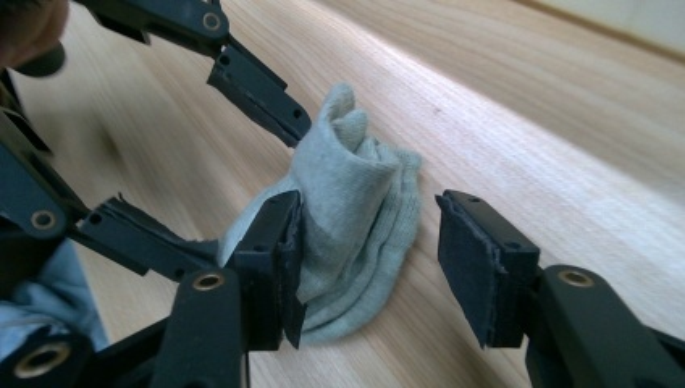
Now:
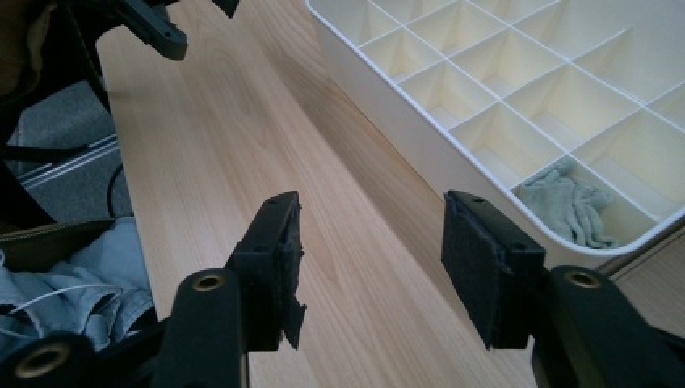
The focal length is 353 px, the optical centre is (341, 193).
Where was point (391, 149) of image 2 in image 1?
out of view
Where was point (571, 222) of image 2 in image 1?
out of view
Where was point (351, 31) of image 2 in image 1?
out of view
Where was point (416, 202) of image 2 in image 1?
[485, 27]
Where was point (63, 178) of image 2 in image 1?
hidden
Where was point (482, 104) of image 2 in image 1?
out of view
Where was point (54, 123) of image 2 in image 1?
hidden
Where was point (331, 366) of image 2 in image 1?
[419, 343]
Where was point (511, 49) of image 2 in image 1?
out of view
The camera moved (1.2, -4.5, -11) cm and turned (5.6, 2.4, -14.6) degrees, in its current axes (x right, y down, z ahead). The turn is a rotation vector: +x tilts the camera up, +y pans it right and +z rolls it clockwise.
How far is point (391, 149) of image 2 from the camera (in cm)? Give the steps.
Match in image 1: out of view, so can't triangulate
Depth ≈ 29.2 cm
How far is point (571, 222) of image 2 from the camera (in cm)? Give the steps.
Match in image 1: out of view, so can't triangulate
Depth ≈ 19.6 cm
